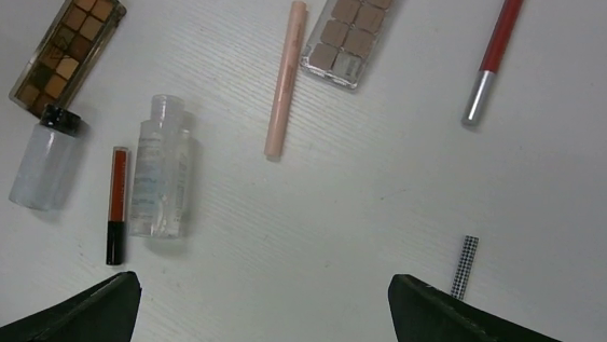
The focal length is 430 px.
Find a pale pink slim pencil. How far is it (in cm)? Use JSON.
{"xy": [298, 16], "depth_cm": 34.6}
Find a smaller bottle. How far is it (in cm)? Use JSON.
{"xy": [43, 167], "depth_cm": 36.2}
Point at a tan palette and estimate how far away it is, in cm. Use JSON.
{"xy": [86, 22], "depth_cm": 38.5}
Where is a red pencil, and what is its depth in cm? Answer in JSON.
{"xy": [488, 68], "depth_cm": 31.5}
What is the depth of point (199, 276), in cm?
35.8
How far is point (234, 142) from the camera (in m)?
0.359
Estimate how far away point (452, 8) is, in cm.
33.2
